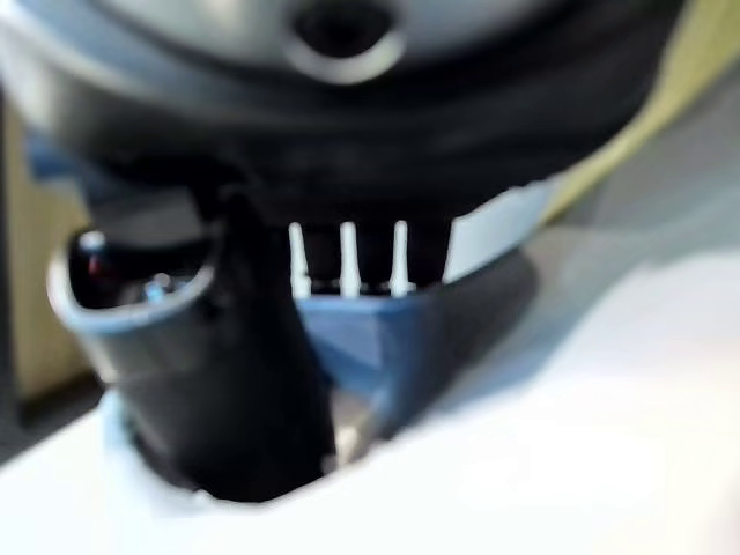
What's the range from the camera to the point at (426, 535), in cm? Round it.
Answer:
Its depth is about 7 centimeters.
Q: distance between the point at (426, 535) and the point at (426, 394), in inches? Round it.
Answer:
Roughly 2 inches.
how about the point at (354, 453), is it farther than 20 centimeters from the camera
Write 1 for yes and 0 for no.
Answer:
0
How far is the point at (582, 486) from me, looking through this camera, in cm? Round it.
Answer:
It's roughly 5 centimeters from the lens.
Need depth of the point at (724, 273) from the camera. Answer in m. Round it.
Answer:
The camera is 0.10 meters from the point at (724, 273).
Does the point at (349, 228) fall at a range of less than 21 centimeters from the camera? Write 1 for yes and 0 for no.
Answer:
1
